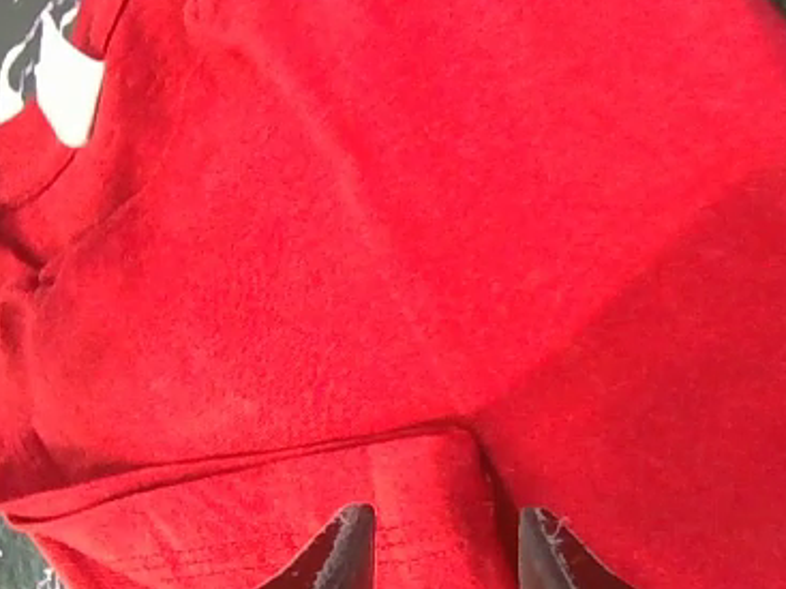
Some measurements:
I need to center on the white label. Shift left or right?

Left.

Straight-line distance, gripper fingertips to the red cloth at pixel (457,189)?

~0.065 meters.

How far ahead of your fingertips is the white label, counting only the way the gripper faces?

~0.119 meters.

